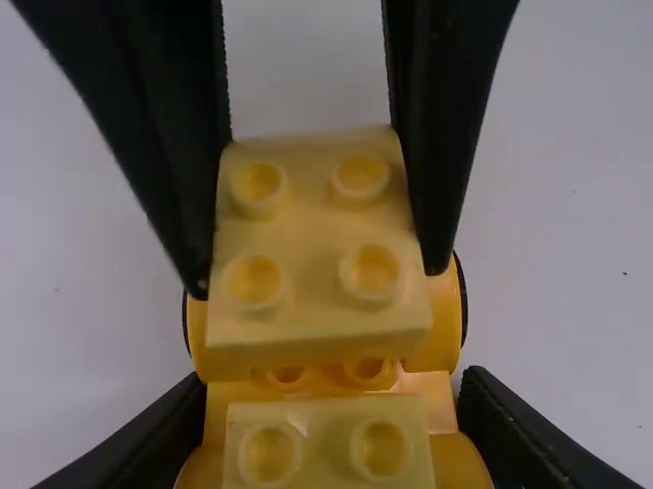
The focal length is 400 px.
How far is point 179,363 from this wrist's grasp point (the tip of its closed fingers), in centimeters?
4.3

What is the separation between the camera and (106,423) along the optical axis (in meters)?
0.099

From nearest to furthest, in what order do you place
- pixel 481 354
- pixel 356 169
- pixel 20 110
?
pixel 356 169, pixel 481 354, pixel 20 110

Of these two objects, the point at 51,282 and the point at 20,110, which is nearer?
the point at 51,282

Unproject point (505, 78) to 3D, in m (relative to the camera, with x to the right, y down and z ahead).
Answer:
(0.065, -0.065, 0.150)

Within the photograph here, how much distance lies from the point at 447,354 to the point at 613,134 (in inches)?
4.47

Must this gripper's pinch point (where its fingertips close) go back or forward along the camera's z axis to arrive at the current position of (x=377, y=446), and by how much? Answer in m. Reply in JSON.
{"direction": "back", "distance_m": 0.036}

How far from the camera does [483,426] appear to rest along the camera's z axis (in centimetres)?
6.5

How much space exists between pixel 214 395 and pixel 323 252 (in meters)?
0.035

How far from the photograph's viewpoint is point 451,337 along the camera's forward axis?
0.078 m

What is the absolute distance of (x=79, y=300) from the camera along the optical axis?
0.372ft

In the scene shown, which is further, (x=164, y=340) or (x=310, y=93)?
(x=310, y=93)

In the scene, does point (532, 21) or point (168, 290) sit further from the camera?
point (532, 21)

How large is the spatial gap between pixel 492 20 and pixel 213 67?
4.8 cm

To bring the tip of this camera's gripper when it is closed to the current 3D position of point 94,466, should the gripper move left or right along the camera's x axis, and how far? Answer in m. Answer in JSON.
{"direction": "left", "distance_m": 0.034}

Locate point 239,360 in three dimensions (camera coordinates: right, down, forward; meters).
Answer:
(-0.015, 0.018, 0.062)

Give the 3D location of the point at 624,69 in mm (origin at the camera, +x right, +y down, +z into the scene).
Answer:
(112, -69, 152)

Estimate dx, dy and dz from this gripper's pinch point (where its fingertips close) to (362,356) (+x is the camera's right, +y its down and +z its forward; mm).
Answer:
(4, -18, -33)

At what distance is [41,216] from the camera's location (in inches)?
4.96

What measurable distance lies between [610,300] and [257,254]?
0.340 feet

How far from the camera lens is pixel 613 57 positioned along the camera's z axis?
0.155 metres

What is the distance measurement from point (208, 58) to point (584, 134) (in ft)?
0.424

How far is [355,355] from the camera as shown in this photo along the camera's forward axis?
0.201ft

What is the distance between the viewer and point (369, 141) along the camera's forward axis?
0.069 m

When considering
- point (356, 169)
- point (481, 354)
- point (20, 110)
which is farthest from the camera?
point (20, 110)

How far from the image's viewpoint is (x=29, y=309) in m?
0.112

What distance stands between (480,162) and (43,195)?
145 mm
